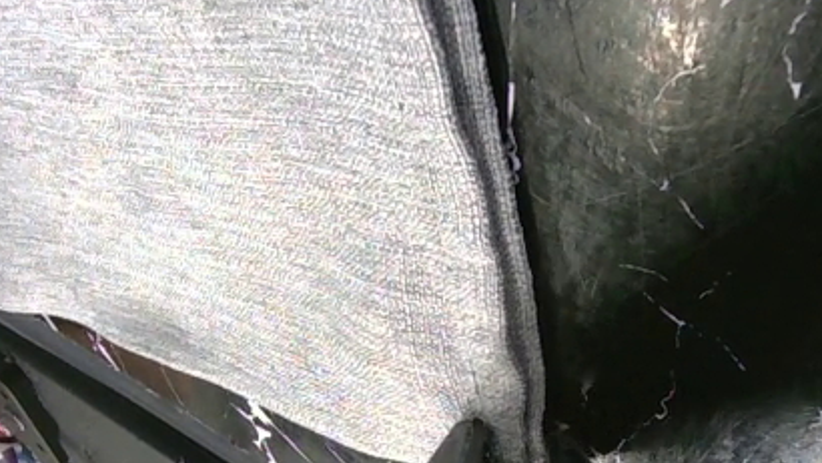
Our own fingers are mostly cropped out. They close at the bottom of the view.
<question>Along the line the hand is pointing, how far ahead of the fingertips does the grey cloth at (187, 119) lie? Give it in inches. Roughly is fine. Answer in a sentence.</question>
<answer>Moving straight along its axis, the tool tip reaches the level of the grey cloth at (187, 119) after 2 inches.</answer>
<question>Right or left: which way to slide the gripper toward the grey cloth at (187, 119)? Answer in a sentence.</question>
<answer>To reach the grey cloth at (187, 119), the hand has to go left.</answer>
